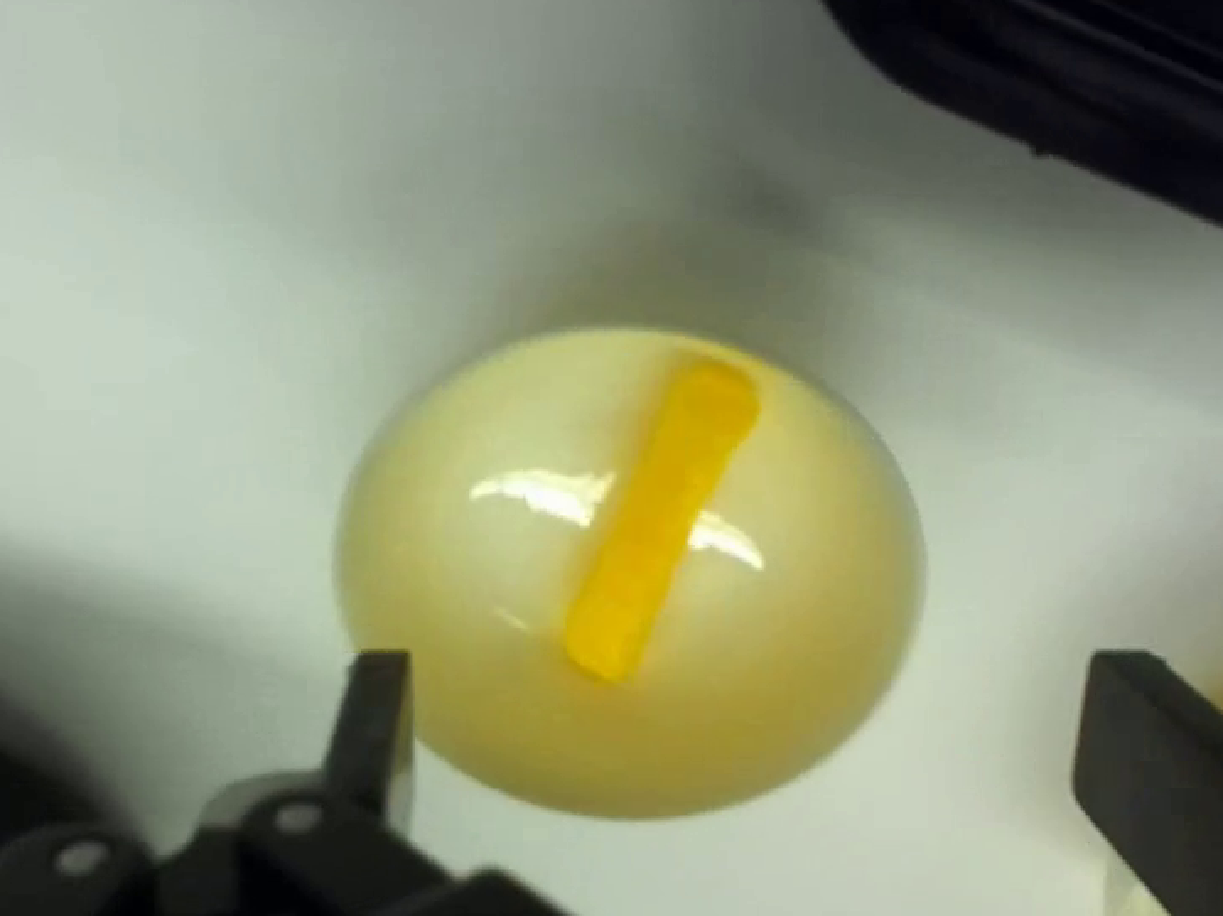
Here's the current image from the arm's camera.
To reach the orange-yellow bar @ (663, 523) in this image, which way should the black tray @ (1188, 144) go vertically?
down

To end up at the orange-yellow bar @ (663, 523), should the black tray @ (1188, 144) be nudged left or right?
left

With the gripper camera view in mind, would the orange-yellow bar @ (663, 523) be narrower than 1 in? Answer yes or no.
yes

